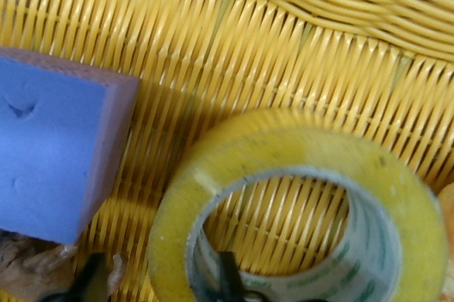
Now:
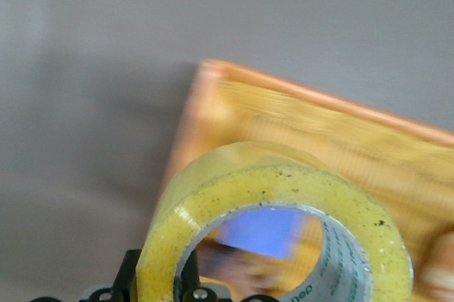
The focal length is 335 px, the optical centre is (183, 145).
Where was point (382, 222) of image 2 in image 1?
moved
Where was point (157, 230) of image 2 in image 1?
moved
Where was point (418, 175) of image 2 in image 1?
[383, 60]
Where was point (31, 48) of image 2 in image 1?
out of view
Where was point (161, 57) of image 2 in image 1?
out of view
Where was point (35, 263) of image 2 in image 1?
out of view
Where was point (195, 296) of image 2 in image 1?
on the gripper
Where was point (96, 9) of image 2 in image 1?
out of view
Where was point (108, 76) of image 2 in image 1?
out of view
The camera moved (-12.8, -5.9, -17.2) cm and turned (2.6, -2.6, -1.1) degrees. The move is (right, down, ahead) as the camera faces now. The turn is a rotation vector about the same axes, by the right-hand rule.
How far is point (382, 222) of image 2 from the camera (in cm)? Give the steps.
Match in image 1: it moved, so can't triangulate
Depth ≈ 12.5 cm
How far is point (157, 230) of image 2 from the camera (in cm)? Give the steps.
Match in image 1: it moved, so can't triangulate
Depth ≈ 13.1 cm
